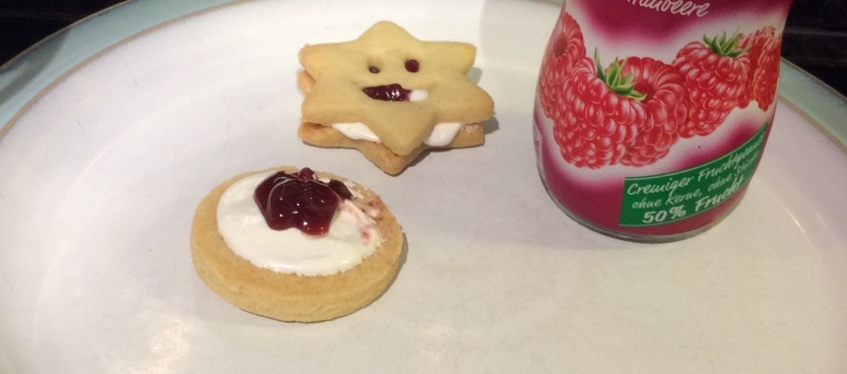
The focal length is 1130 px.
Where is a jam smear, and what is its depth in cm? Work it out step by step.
Location: (299, 201)
Opposite edges: (253, 199), (351, 198)
Apparent span = √((351 − 253)² + (199 − 198)²) = 98 px
True span ≈ 2.6 cm
Depth = focal length × true span ÷ apparent span = 1130 × 2.6 ÷ 98 = 30.0 cm
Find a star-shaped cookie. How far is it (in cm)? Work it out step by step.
Location: (390, 96)
Opposite edges: (301, 89), (492, 102)
Apparent span = √((492 − 301)² + (102 − 89)²) = 191 px
True span ≈ 5.9 cm
Depth = focal length × true span ÷ apparent span = 1130 × 5.9 ÷ 191 = 34.9 cm
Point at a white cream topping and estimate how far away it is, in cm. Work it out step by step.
Location: (293, 241)
Opposite edges: (218, 219), (373, 251)
Apparent span = √((373 − 218)² + (251 − 219)²) = 158 px
True span ≈ 4.2 cm
Depth = focal length × true span ÷ apparent span = 1130 × 4.2 ÷ 158 = 30.0 cm
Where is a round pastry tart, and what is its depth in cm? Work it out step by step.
Location: (295, 243)
Opposite edges: (191, 235), (400, 253)
Apparent span = √((400 − 191)² + (253 − 235)²) = 210 px
True span ≈ 5.6 cm
Depth = focal length × true span ÷ apparent span = 1130 × 5.6 ÷ 210 = 30.1 cm
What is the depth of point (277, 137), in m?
0.36
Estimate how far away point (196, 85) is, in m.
0.37
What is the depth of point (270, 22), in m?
0.39
